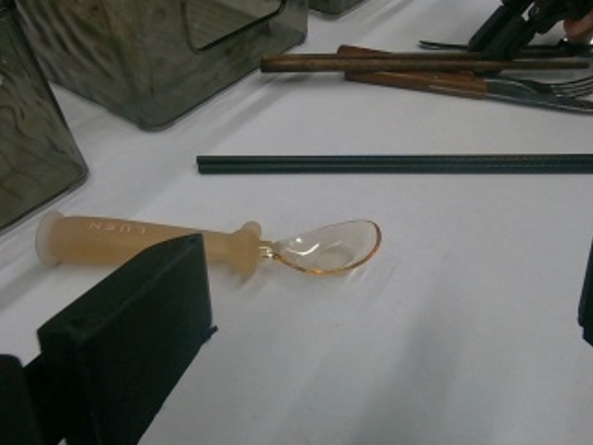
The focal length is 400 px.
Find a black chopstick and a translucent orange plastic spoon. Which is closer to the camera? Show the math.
Black chopstick: pixel (451, 164), depth ≈ 22.0 cm
Translucent orange plastic spoon: pixel (86, 240), depth ≈ 14.8 cm
Comparison: 14.8 < 22.0
Closer: translucent orange plastic spoon
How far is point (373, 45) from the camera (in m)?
0.31
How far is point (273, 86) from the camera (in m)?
0.25
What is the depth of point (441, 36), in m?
0.34
